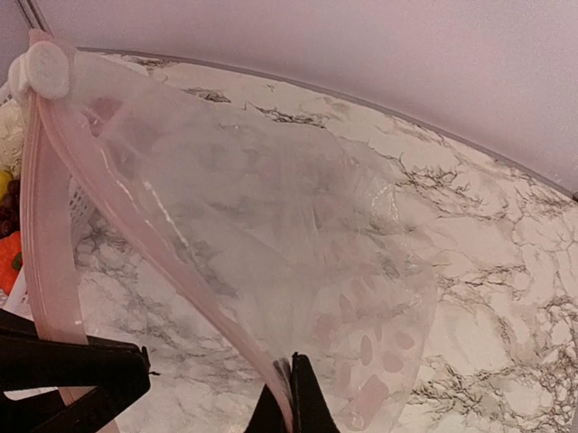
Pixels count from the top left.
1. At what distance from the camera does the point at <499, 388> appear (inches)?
11.4
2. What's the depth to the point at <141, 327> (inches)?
12.0
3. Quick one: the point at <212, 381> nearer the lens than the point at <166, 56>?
Yes.
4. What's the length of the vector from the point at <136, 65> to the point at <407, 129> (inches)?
18.3
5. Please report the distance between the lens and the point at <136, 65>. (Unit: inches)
18.3
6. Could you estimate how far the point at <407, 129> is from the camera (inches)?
17.2
